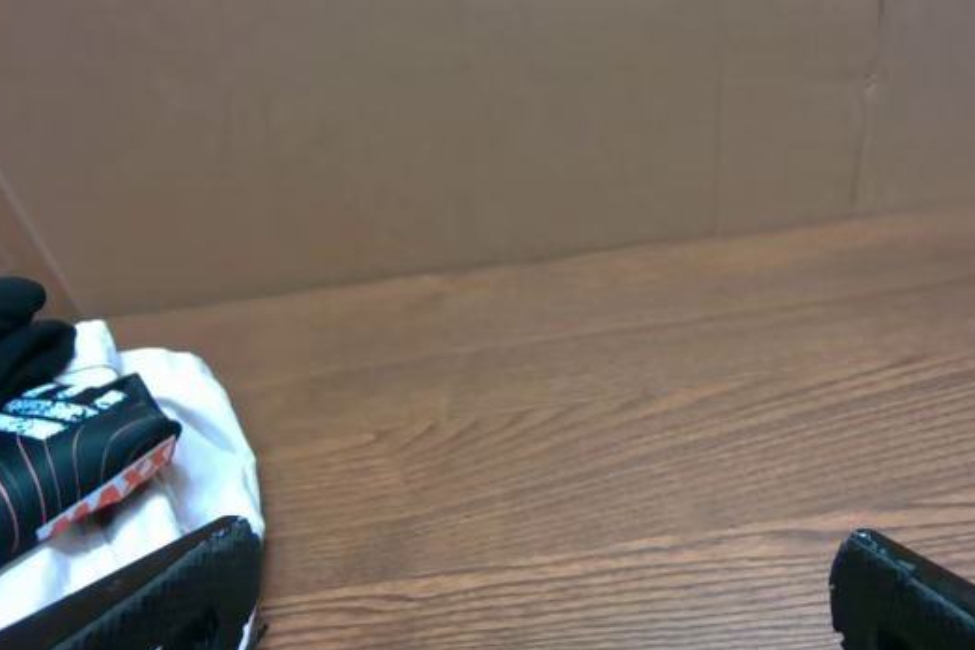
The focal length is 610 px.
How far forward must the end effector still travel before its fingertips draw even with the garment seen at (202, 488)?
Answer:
Roughly 18.7 centimeters.
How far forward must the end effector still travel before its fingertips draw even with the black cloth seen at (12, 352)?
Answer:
Roughly 19.3 centimeters.
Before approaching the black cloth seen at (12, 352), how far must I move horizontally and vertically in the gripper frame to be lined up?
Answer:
The alignment correction needed for the black cloth seen at (12, 352) in the gripper's own frame is 26.8 centimeters to the left and 6.6 centimeters down.
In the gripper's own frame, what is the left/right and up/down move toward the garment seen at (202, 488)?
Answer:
To center the garment seen at (202, 488) on the tool axis, the gripper moves 18.9 centimeters to the left and 14.6 centimeters down.
